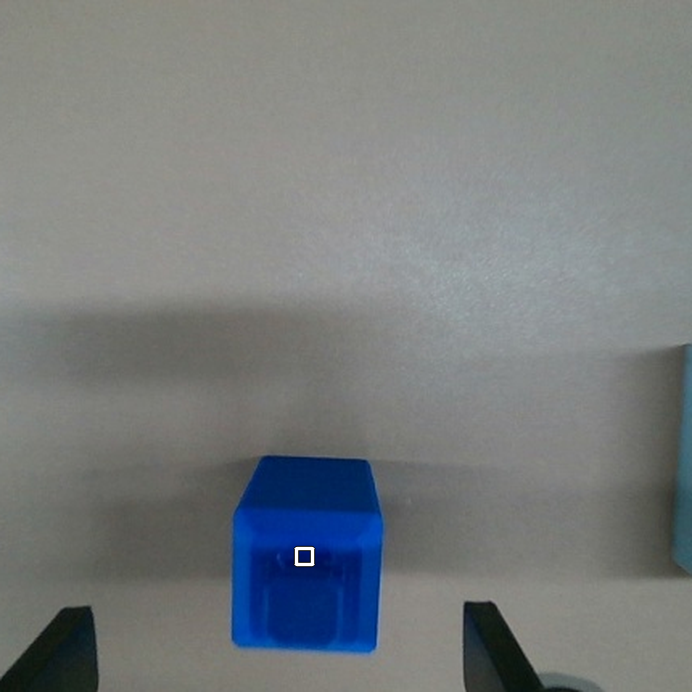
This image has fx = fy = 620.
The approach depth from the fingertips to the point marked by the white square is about 24mm.
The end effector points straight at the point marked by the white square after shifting 4mm to the right and 2mm up.
